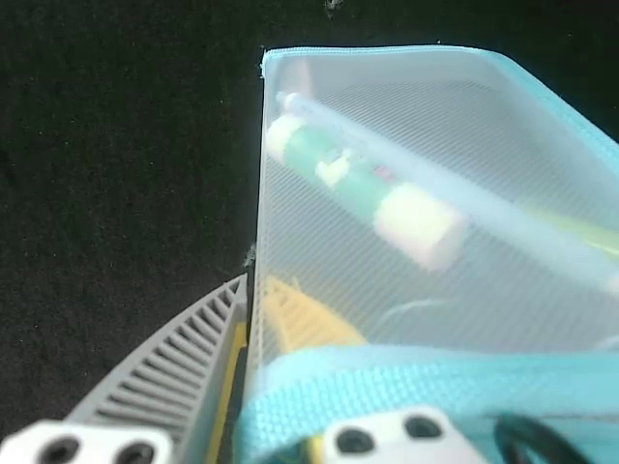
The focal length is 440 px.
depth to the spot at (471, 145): 8 inches
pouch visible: YES
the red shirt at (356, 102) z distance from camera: not found
